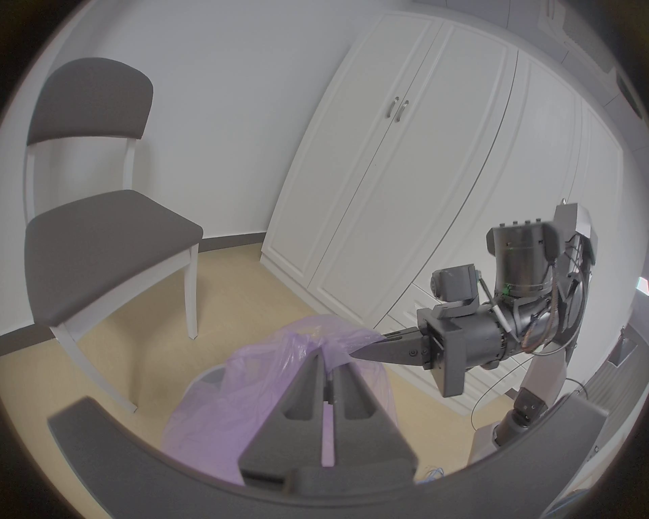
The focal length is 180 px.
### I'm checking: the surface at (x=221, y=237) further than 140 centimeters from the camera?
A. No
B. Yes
A. No

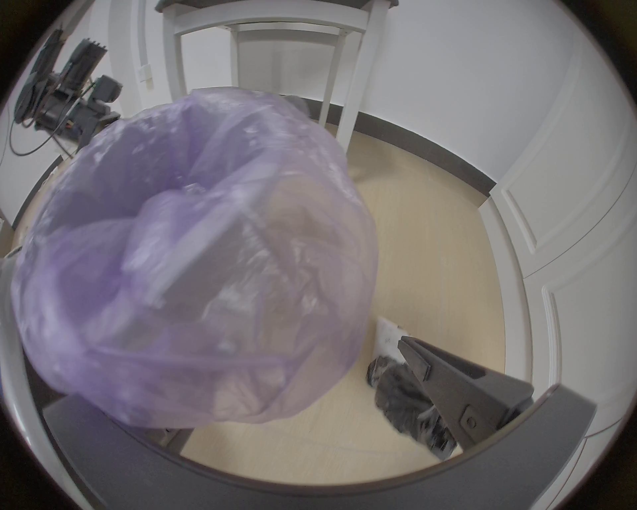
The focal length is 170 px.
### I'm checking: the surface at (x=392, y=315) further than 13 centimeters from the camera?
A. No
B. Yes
B. Yes

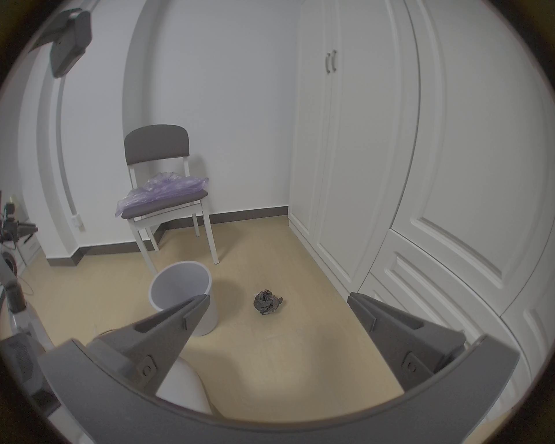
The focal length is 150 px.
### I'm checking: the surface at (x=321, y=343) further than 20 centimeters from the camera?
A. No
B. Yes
B. Yes

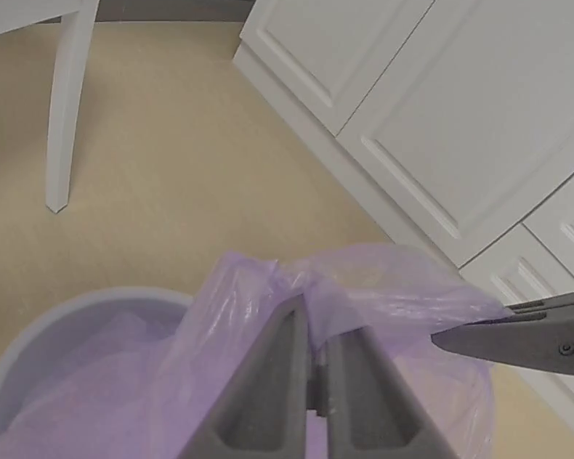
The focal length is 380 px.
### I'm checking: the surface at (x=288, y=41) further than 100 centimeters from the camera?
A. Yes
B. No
B. No

